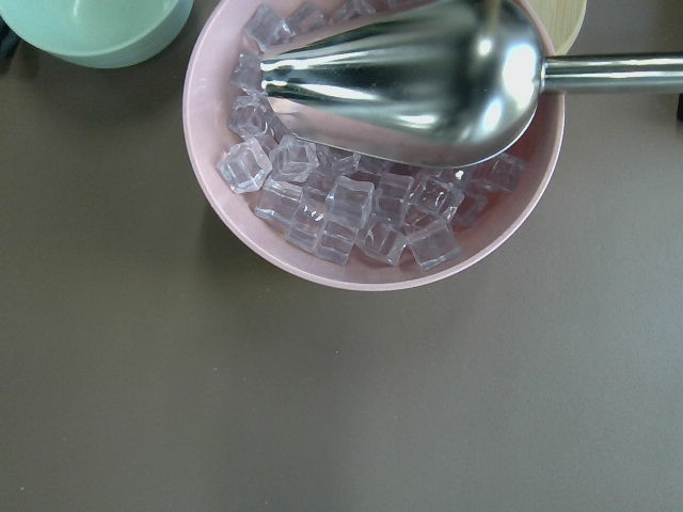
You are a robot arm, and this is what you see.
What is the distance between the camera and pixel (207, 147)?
About 27.4 centimetres
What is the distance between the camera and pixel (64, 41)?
About 35.1 centimetres
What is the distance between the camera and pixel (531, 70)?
About 24.4 centimetres
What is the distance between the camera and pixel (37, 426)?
About 33.9 centimetres
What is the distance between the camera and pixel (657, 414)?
About 32.7 centimetres
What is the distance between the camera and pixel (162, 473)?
About 33.3 centimetres
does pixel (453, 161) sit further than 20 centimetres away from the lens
Yes
